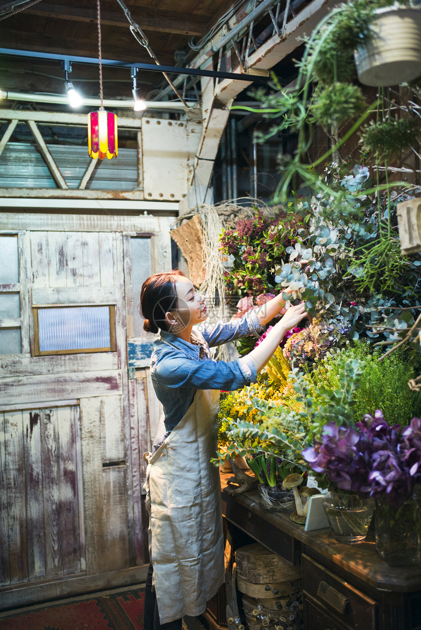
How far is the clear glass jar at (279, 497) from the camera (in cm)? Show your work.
Opposite edges: (258, 497), (294, 497)
Actual span ≈ 12.7 cm
Span in pixels = 294 − 258 = 36 px
Focal length ≈ 490 px
Depth = focal length × actual span / span in pixels = 490 × 12.7 / 36 = 172.9 cm
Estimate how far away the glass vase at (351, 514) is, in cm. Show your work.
Opposite edges: (322, 505), (374, 505)
Actual span ≈ 14.6 cm
Span in pixels = 374 − 322 = 52 px
Depth = focal length × actual span / span in pixels = 490 × 14.6 / 52 = 137.6 cm
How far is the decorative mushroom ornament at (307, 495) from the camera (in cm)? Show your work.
Opposite edges: (318, 489), (303, 514)
Actual span ≈ 9.9 cm
Span in pixels = √((318 − 303)² + (514 − 489)²) = 29 px
Depth = focal length × actual span / span in pixels = 490 × 9.9 / 29 = 167.3 cm
